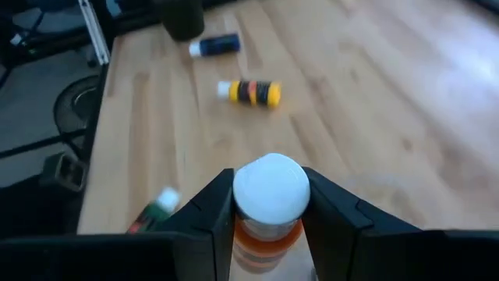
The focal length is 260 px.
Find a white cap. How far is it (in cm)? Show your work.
Position in the image: (270, 186)
Edge pixels: (239, 207), (306, 174)
Size in pixels = sqrt((306 - 239)^2 + (207 - 174)^2) = 75 px
Physical size: about 2.7 cm
Distance = focal length * physical size / size in pixels = 260 * 2.7 / 75 = 9.4 cm
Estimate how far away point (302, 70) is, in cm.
44.5
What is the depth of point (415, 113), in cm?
35.4
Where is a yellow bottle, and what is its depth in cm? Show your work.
Position in the image: (255, 93)
Edge pixels: (217, 91), (279, 95)
Size in pixels = sqrt((279 - 217)^2 + (95 - 91)^2) = 62 px
Physical size: about 10.2 cm
Distance = focal length * physical size / size in pixels = 260 * 10.2 / 62 = 42.8 cm
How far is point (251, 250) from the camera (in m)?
0.101
